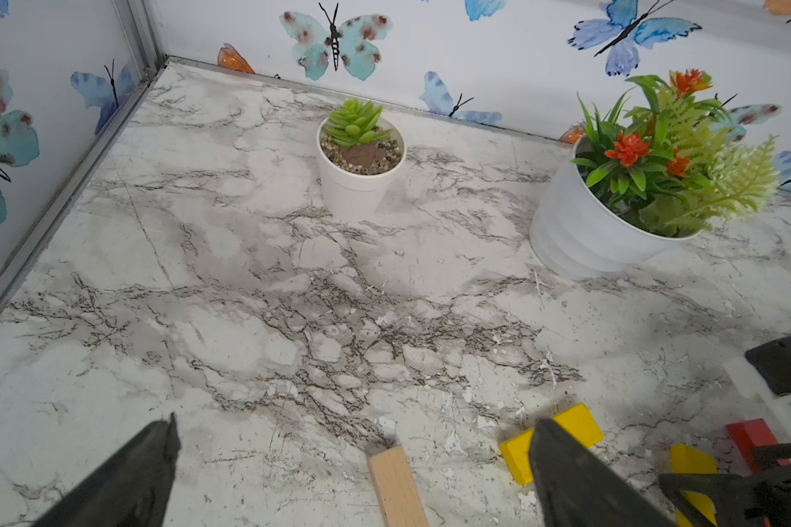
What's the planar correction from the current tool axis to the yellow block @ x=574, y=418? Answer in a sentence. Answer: Shift 20.3cm to the right and 19.6cm down.
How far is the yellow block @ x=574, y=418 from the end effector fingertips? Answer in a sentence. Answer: Distance is 32.1cm.
